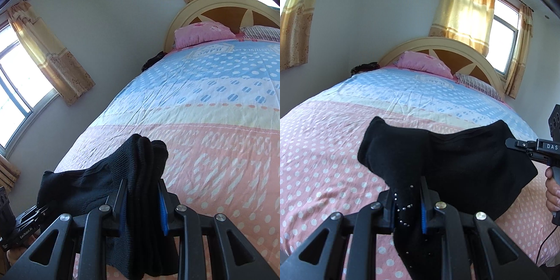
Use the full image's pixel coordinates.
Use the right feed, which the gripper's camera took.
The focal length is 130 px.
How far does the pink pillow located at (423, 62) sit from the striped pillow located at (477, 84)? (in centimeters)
The distance separating the striped pillow located at (477, 84) and the pink pillow located at (423, 62) is roughly 69.3cm.
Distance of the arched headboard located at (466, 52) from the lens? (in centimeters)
The distance from the camera to the arched headboard located at (466, 52) comes out to 142.7cm.
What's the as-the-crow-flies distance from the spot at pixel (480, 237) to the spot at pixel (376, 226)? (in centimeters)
The real-world distance between the spot at pixel (480, 237) and the spot at pixel (376, 226) is approximately 5.8cm.
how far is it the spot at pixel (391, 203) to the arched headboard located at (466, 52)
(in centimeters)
Going straight from the spot at pixel (391, 203) to the arched headboard located at (466, 52) covers 195.2cm.
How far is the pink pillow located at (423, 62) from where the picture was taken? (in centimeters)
The scene depth at the pink pillow located at (423, 62) is 121.5cm.
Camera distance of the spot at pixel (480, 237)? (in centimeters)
Relative to the camera, the spot at pixel (480, 237) sits at a depth of 4.9cm.
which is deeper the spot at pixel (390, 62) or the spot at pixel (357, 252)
Of the pair the spot at pixel (390, 62) and the spot at pixel (357, 252), the one farther out is the spot at pixel (390, 62).
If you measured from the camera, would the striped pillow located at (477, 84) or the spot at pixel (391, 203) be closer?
The nearer to the camera, of the striped pillow located at (477, 84) and the spot at pixel (391, 203), is the spot at pixel (391, 203).
